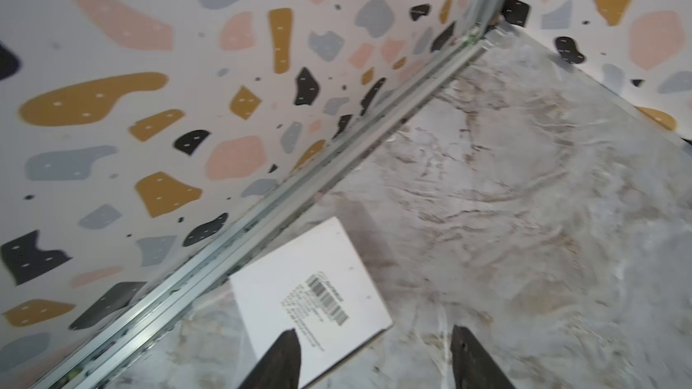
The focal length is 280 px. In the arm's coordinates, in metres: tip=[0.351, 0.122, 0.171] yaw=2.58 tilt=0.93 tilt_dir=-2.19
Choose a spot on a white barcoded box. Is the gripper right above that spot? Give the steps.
White barcoded box: at (312, 296)
Spot straight below the gripper: (367, 337)
Offset right in the picture ≈ -0.039 m
Offset up in the picture ≈ 0.025 m
Picture right, in the arm's axes = (cos(yaw), sin(yaw)) = (cos(2.58), sin(2.58)) = (-0.846, 0.533)
Picture up, in the arm's axes = (-sin(yaw), cos(yaw)) = (-0.533, -0.846)
Move = offset right × picture right + offset up × picture up = -0.039 × (-0.846, 0.533) + 0.025 × (-0.533, -0.846) = (0.020, -0.042) m
New position = tip + move = (0.351, 0.122) + (0.020, -0.042) = (0.371, 0.080) m
Distance to move = √(0.020² + (-0.042)²) = 0.047 m
Lined up (within 0.02 m)? 0.047 ≥ 0.02, so no
